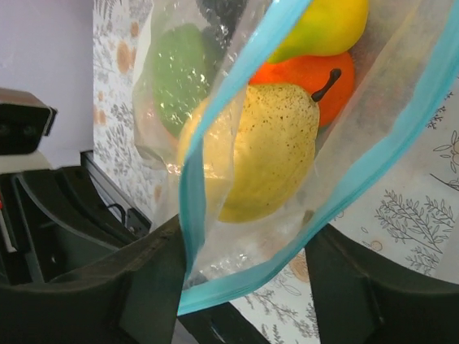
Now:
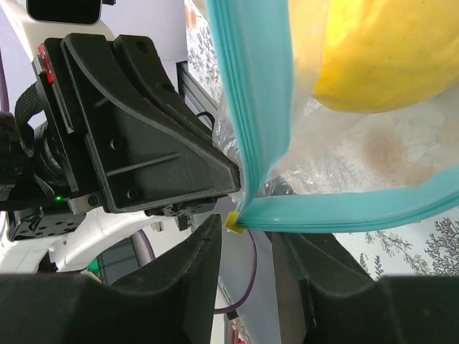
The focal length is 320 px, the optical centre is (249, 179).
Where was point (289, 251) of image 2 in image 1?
on the gripper
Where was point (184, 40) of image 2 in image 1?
[90, 132]
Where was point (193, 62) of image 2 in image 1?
[100, 153]
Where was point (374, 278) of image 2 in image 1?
out of view
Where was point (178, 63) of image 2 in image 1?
[82, 153]
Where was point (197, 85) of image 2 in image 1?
[103, 175]
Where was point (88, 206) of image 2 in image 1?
hidden
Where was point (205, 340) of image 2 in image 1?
on the gripper
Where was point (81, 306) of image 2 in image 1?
on the gripper
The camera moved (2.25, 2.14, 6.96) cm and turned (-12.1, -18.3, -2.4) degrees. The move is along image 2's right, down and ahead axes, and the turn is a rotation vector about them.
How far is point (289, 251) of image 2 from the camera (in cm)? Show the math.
Same point in image 1: it moves with the camera, so can't triangulate
Estimated depth ≈ 9.7 cm
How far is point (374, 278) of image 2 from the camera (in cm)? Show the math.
Same point in image 1: out of view, so can't triangulate
Estimated depth ≈ 28.6 cm
